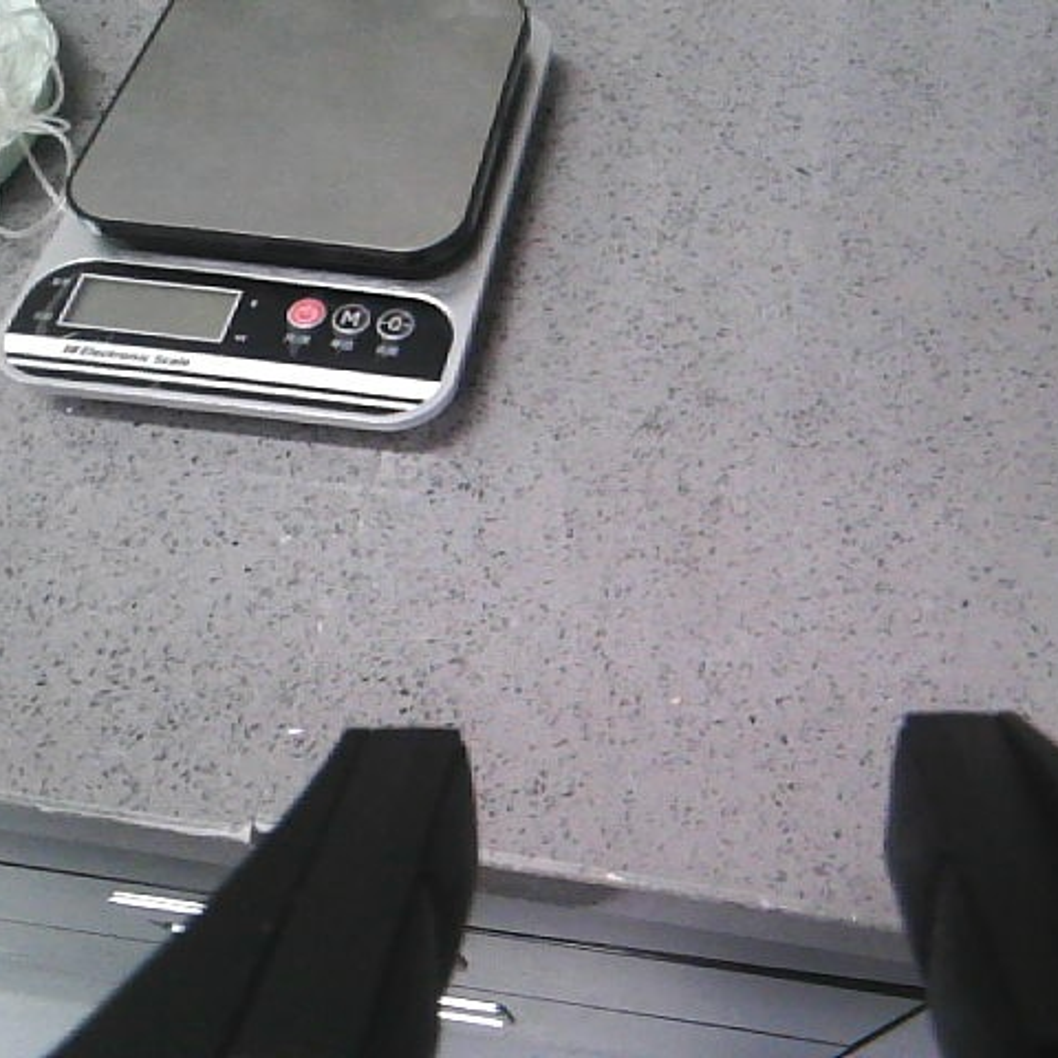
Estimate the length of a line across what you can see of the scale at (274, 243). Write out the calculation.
True size ≈ 14.2 cm
Opposite edges: (73, 174), (502, 221)
Size in pixels = √((502 - 73)² + (221 - 174)²) = 432 px
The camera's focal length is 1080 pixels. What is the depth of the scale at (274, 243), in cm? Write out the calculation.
Distance = focal length · true size / size in pixels = 1080 · 14.2 / 432 = 35.5 cm
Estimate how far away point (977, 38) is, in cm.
46.8
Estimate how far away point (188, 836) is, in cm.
29.1
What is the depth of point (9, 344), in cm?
34.5
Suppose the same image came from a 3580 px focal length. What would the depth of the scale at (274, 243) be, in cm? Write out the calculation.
Distance = focal length · true size / size in pixels = 3580 · 14.2 / 432 = 117.7 cm
